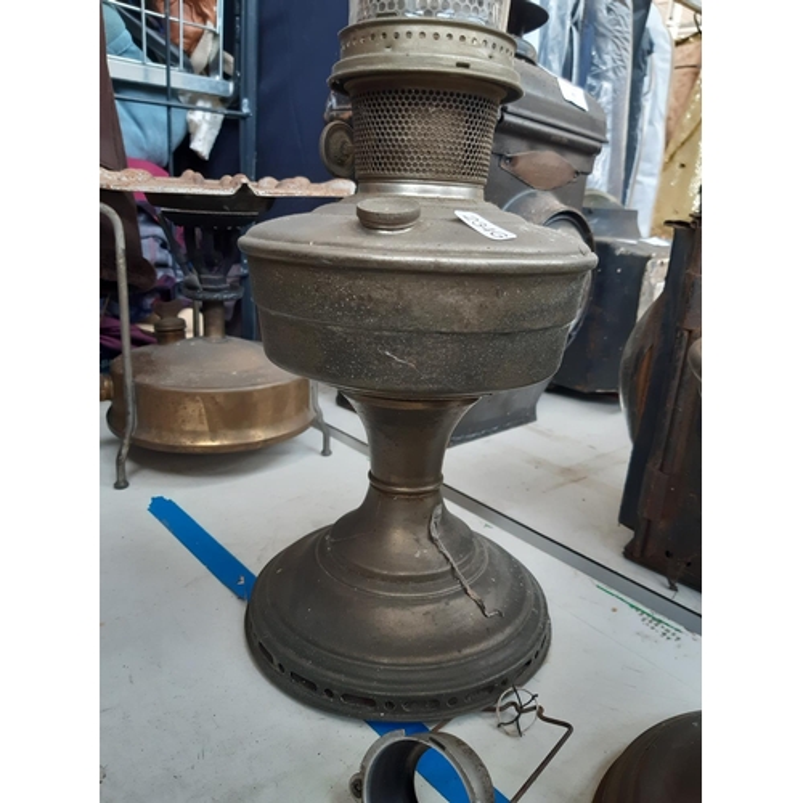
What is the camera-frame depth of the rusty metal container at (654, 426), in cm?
45.7
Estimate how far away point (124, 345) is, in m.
0.538
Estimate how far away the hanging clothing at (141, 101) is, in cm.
85.2
